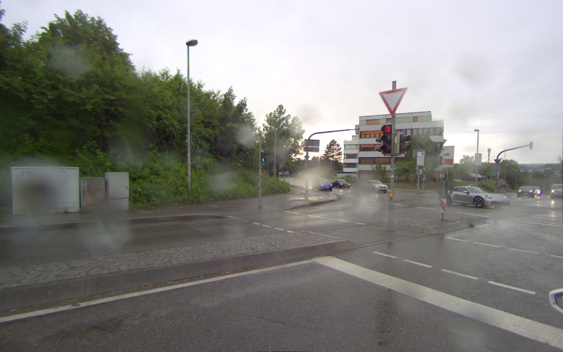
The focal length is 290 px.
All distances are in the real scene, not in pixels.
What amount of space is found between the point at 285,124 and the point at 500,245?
1629 inches

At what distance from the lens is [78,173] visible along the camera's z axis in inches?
460

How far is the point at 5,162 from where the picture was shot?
34.6 feet

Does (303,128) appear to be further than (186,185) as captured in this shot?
Yes

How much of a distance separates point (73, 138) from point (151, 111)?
3.86m

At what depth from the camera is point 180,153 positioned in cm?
1898

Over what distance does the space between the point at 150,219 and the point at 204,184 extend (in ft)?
22.0

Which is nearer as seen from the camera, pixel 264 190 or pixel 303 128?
pixel 264 190

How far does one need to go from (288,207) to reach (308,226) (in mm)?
5302

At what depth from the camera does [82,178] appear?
10.5 metres

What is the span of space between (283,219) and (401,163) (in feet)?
176

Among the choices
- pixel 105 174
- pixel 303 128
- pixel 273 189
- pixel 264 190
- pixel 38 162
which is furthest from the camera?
pixel 303 128

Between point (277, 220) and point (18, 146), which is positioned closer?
point (277, 220)

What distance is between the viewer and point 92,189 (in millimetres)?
10729

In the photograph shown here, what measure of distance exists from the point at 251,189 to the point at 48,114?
11.6 m

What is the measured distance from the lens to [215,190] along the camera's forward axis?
16686 millimetres

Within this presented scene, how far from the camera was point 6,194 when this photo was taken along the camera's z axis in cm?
964

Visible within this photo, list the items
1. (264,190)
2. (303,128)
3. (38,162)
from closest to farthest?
1. (38,162)
2. (264,190)
3. (303,128)

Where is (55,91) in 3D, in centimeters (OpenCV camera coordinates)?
(-954, -347, 1207)

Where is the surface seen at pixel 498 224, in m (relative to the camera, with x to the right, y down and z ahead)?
(7.38, 1.52, 9.91)

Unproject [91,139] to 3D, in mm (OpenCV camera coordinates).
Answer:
(-8876, -1728, 13361)

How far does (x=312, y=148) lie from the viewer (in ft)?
97.6

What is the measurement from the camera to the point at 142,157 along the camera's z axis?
14515 millimetres
